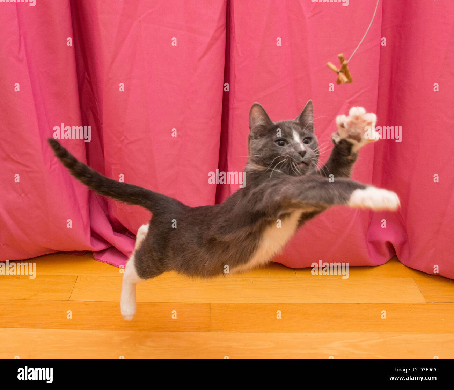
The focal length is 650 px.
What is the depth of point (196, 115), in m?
1.42
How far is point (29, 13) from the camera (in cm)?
135.1
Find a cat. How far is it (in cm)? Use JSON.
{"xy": [249, 204], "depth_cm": 97.5}
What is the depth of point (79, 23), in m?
1.44
